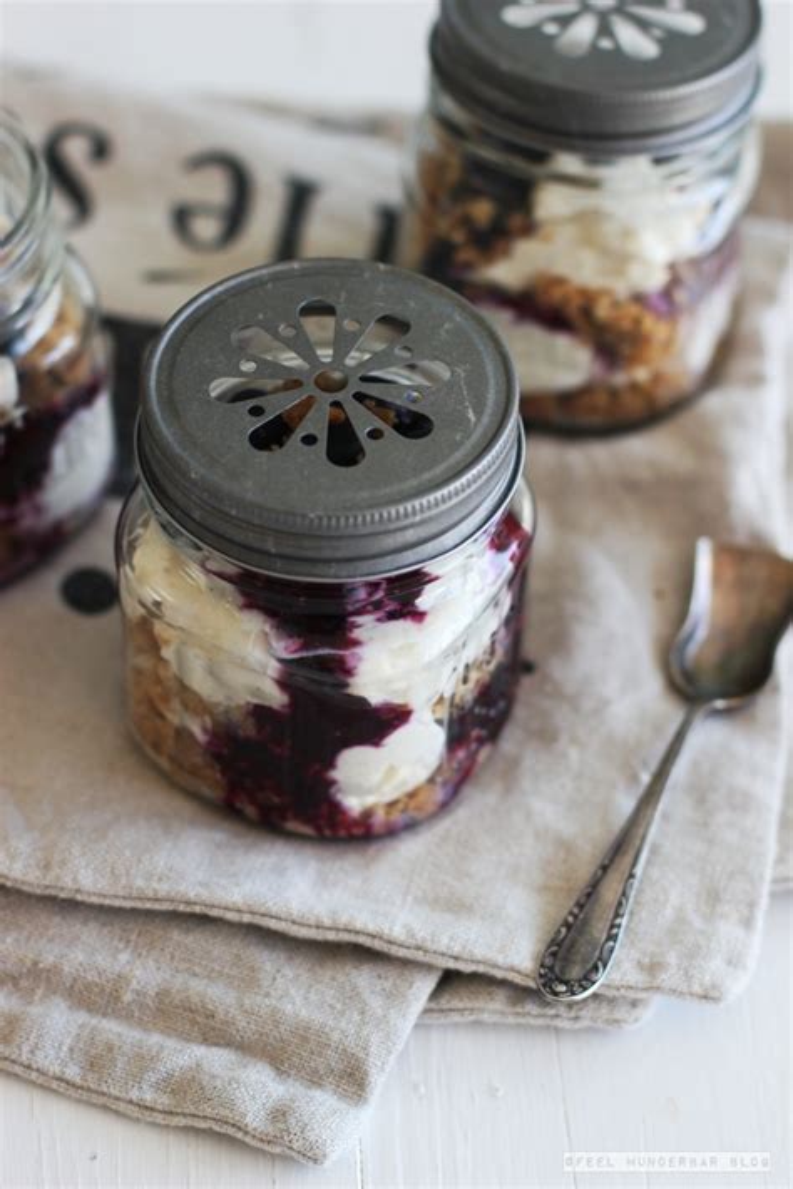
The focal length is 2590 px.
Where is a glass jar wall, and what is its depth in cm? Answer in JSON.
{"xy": [320, 676], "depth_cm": 48.6}
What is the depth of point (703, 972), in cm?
50.7
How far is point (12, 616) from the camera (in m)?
0.55
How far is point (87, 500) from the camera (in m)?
0.57
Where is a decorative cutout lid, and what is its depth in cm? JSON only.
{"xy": [328, 418], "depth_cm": 48.7}
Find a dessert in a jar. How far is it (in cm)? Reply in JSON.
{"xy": [325, 547], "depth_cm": 46.5}
